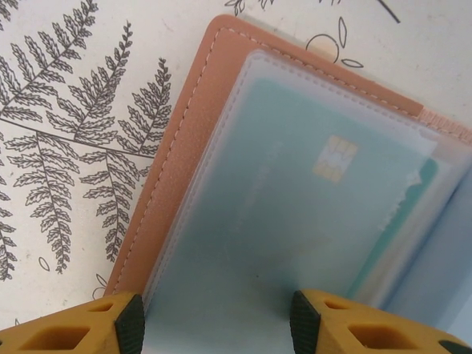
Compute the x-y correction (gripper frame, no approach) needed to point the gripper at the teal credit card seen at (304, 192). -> 2.2 cm to the right / 3.5 cm up.
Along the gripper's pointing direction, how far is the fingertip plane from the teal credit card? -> 0.5 cm.
